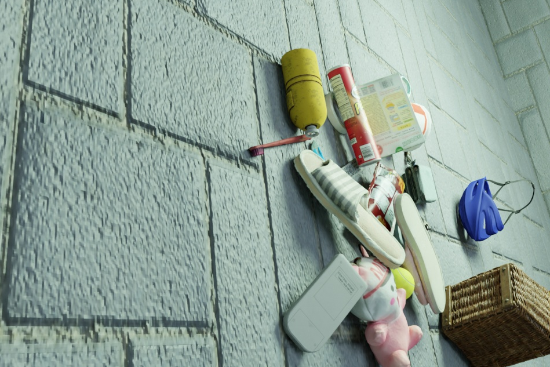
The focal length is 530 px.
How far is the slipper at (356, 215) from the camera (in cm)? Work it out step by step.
Edge pixels: (296, 155), (404, 261)
True size across the line of sight ~ 27.0 cm
Size in pixels = sqrt((404 - 296)**2 + (261 - 155)**2) = 151 px
Depth = focal length * true size / size in pixels = 530 * 27.0 / 151 = 94.8 cm
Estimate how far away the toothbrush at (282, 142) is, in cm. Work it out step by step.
Edge pixels: (249, 152), (310, 137)
True size across the line of sight ~ 11.0 cm
Size in pixels = sqrt((310 - 249)**2 + (152 - 137)**2) = 63 px
Depth = focal length * true size / size in pixels = 530 * 11.0 / 63 = 92.5 cm
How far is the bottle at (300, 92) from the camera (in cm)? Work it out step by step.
Edge pixels: (297, 48), (312, 137)
True size across the line of sight ~ 16.8 cm
Size in pixels = sqrt((312 - 297)**2 + (137 - 48)**2) = 90 px
Depth = focal length * true size / size in pixels = 530 * 16.8 / 90 = 98.9 cm
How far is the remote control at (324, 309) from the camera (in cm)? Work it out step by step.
Edge pixels: (355, 271), (293, 341)
True size across the line of sight ~ 14.4 cm
Size in pixels = sqrt((355 - 293)**2 + (341 - 271)**2) = 94 px
Depth = focal length * true size / size in pixels = 530 * 14.4 / 94 = 81.2 cm
